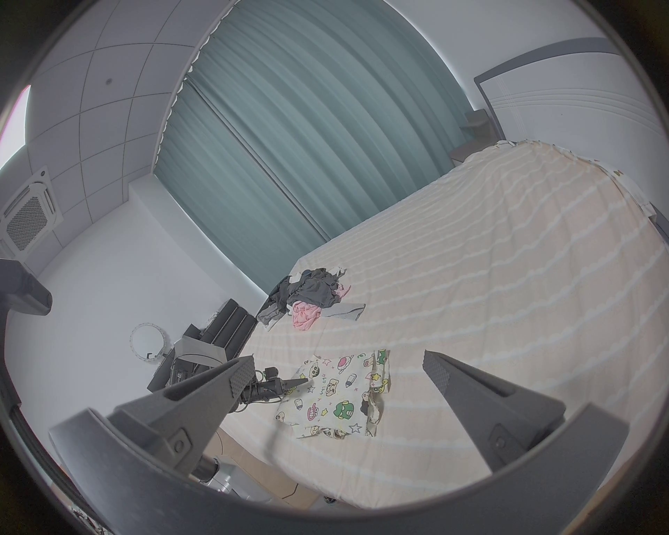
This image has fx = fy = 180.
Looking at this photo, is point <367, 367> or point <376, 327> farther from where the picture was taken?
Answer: point <376, 327>
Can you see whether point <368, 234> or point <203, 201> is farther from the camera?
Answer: point <203, 201>
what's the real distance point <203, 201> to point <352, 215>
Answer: 1.97 m
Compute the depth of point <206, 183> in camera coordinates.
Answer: 1.81 m
